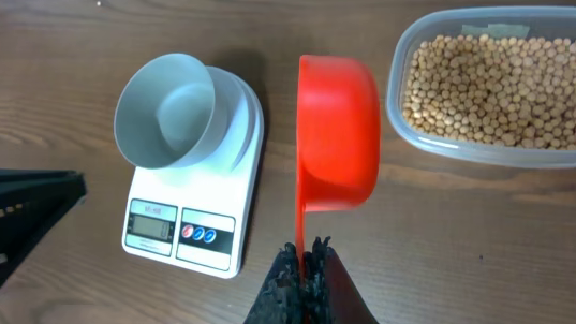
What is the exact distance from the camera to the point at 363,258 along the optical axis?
32.4 cm

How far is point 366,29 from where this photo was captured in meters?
0.374

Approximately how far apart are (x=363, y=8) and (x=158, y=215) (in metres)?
0.324

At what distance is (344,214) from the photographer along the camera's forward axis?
0.338m

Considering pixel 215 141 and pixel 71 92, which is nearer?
pixel 215 141

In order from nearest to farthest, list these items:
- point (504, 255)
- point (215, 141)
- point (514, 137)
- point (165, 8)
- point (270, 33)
point (514, 137)
point (504, 255)
point (215, 141)
point (270, 33)
point (165, 8)

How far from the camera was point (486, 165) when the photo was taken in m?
0.303

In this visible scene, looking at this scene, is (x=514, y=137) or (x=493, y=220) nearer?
(x=514, y=137)

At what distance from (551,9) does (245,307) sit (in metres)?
0.366

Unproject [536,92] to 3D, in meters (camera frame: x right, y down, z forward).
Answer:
(0.189, -0.053, 0.257)

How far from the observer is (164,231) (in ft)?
1.265

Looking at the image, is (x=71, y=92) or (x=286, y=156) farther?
(x=71, y=92)

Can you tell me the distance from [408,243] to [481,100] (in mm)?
137

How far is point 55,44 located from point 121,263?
387 mm

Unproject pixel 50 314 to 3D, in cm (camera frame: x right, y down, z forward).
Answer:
(-29.4, 19.0, 44.0)

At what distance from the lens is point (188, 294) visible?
37.9 cm

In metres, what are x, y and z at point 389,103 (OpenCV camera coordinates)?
(0.081, -0.046, 0.272)

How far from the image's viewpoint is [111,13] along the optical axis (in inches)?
20.91

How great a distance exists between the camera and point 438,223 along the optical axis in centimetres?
30.7

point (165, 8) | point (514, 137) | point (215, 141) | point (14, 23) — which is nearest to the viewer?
point (514, 137)

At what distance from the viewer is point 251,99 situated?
376mm

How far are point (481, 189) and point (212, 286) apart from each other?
27.9 centimetres

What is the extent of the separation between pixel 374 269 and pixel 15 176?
0.281 meters
